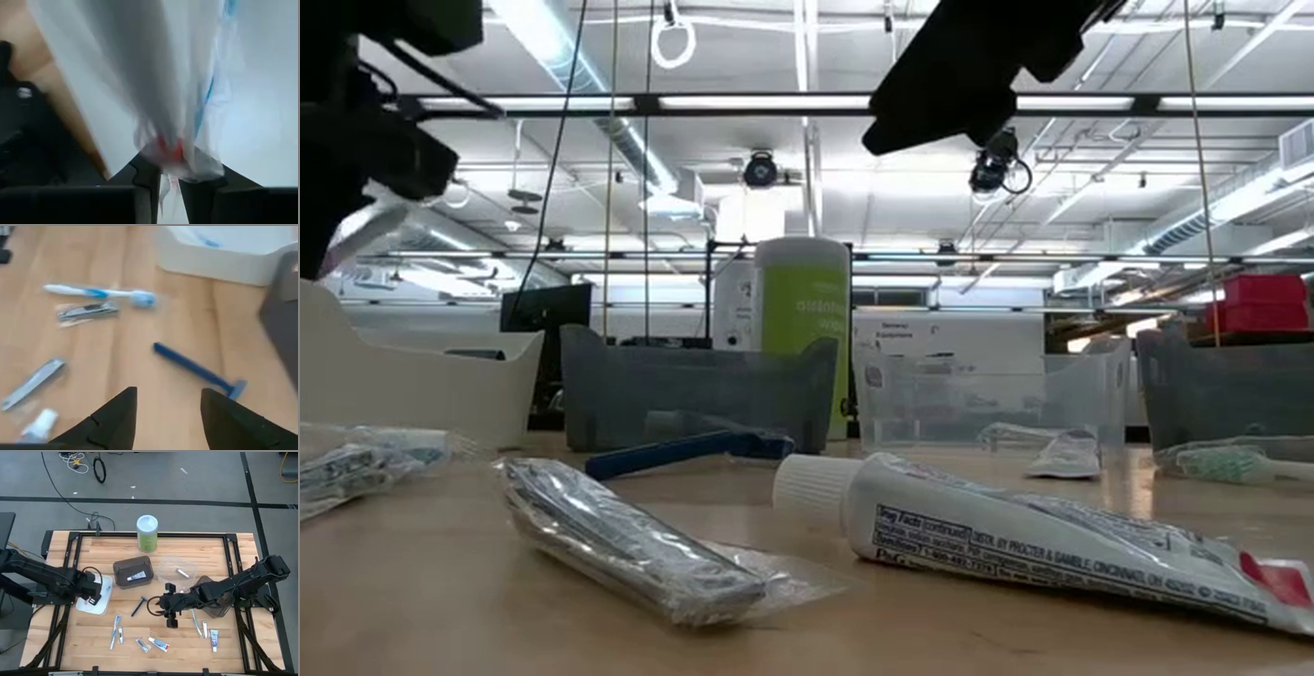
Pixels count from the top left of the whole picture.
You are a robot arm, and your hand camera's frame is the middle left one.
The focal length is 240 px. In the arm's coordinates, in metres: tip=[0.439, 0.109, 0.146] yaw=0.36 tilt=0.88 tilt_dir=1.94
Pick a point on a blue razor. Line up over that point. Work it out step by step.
Blue razor: pixel (200, 371)
Where the gripper would land: (163, 448)
Error right in the image ≈ 0.043 m
Error up in the image ≈ 0.079 m
Image right, in the arm's axes = (cos(yaw), sin(yaw)) = (cos(0.36), sin(0.36)) = (0.936, 0.352)
Image up, in the arm's axes = (-sin(yaw), cos(yaw)) = (-0.352, 0.936)
Move = error right × image right + error up × image up = 0.043 × (0.936, 0.352) + 0.079 × (-0.352, 0.936) = (0.012, 0.089) m
Goal = tip + move = (0.439, 0.109) + (0.012, 0.089) = (0.451, 0.198) m
Length of the move = √(0.012² + 0.089²) = 0.090 m
Lined up to begin with (within 0.02 m)? 0.090 ≥ 0.02, so no
